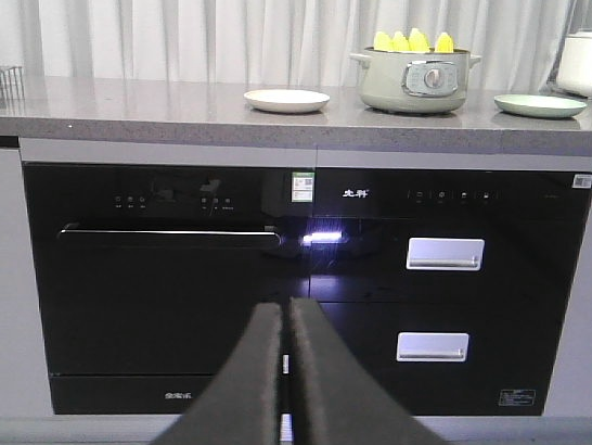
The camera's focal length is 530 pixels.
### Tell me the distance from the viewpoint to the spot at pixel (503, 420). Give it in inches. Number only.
53.5

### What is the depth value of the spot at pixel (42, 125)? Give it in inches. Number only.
40.3

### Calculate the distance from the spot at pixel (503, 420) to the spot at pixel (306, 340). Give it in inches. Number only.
56.5

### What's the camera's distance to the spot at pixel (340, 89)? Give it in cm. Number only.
155.6

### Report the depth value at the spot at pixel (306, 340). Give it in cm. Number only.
9.7

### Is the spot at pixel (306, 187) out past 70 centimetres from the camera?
yes

